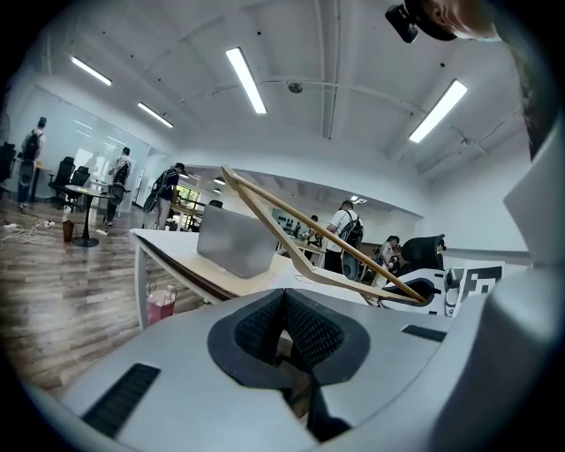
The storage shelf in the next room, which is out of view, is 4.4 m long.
Tell which is farther away: pixel <363, 166> or the laptop at <234, 240>. Format: JSON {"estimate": "pixel <363, 166>"}
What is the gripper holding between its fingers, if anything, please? It doesn't appear to be holding anything.
distance from camera to pixel <160, 236>, in metres? Format: JSON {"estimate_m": 0.65}
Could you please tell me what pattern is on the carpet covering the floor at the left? It isn't carpet; the floor has wood-look planks.
distance from camera to pixel <301, 161>, in metres? Format: JSON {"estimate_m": 3.54}
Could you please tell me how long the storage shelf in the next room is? 4.4 m
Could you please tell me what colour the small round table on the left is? The small round table is black.
Estimate the distance that separates pixel <363, 166> and the laptop at <234, 240>. [metres] Format: JSON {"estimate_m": 3.97}
